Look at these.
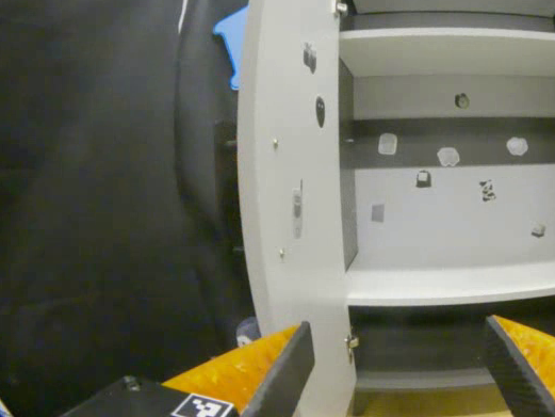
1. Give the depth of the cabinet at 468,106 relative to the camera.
605 mm.
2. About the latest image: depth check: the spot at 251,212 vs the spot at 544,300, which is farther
The spot at 544,300.
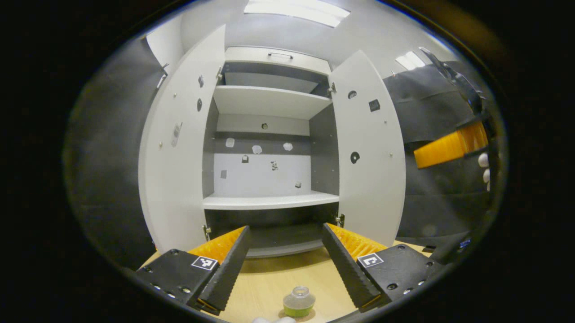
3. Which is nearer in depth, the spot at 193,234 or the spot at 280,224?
The spot at 193,234.
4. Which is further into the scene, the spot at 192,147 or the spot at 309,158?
The spot at 309,158.
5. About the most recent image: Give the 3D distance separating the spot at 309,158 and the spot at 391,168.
502 mm.
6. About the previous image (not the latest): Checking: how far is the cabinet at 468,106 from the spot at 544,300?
566 mm.
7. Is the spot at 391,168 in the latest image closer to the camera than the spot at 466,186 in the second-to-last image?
Yes.
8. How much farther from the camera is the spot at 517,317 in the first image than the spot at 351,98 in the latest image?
207 mm.
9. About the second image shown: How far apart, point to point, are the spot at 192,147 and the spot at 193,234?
227 mm.
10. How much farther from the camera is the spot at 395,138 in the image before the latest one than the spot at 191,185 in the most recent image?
395 mm.
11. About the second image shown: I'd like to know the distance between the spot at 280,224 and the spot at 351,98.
712 mm.
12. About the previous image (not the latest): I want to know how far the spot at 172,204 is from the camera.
1021 mm.
